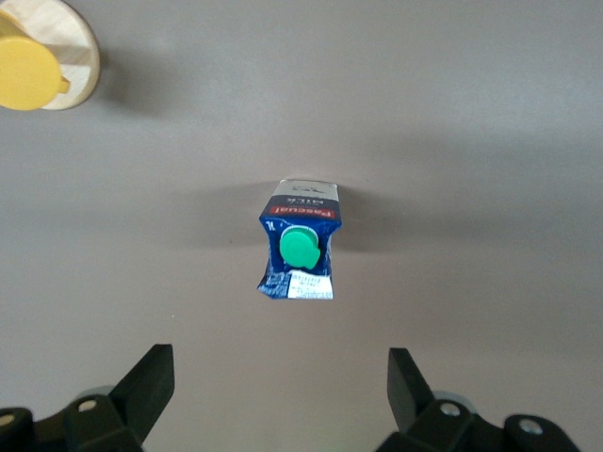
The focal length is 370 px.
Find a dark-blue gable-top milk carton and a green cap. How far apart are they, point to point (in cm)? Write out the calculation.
Dark-blue gable-top milk carton: at (300, 218), depth ≈ 31.1 cm
Green cap: at (300, 251), depth ≈ 30.2 cm
Gap in the image plane ≈ 2.7 cm
Depth gap = 31.1 - 30.2 = 0.9 cm
Distance = √(gap in the image plane² + depth gap²) = √(2.7² + 0.9²) = 2.8 cm
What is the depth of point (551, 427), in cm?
9.6
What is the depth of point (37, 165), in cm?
49.7
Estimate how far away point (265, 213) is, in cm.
32.3
